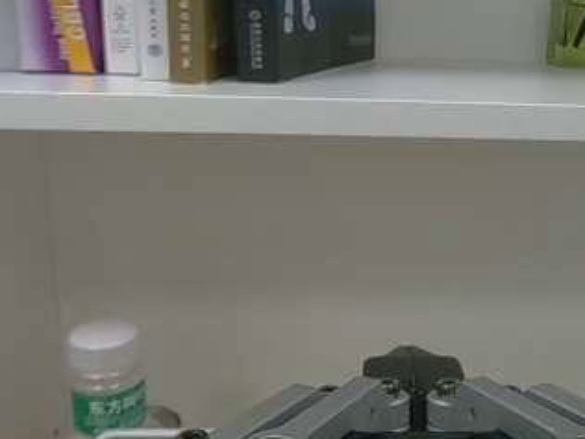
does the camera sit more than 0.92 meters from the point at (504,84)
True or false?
False
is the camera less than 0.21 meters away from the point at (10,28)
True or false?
False
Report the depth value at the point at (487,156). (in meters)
Approximately 0.581 meters
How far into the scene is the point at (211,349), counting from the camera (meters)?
Approximately 0.641 meters
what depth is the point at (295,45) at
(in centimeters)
Approximately 40.3 centimeters
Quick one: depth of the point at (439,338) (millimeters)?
Approximately 632 millimeters
